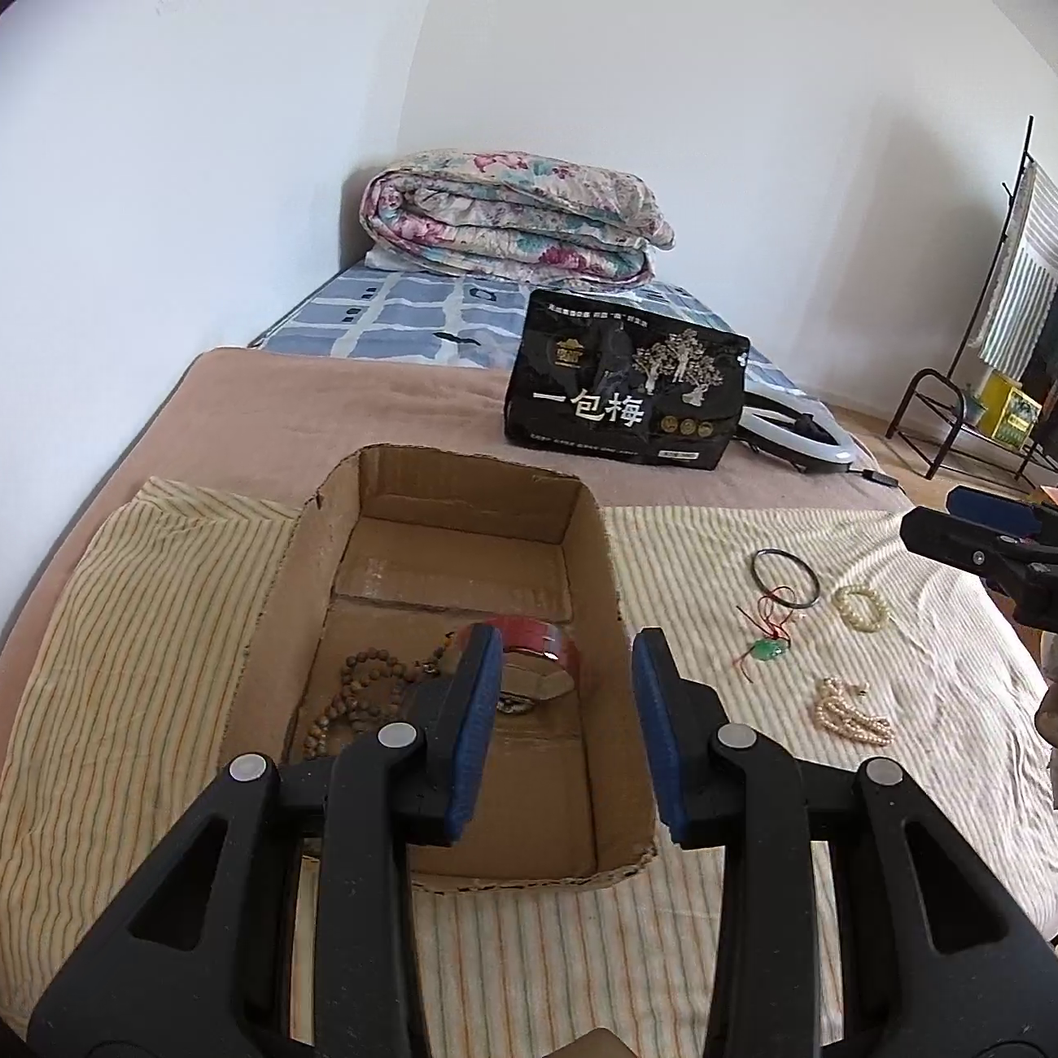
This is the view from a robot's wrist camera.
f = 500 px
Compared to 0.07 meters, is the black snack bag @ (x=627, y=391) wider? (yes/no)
yes
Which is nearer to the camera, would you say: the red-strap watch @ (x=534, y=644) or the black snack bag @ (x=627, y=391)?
the red-strap watch
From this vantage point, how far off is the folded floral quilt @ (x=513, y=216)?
roughly 101.0 centimeters
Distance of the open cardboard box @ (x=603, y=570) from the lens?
roughly 29.1 centimeters
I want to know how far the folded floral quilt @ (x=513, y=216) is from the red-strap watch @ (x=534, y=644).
roughly 108.1 centimeters
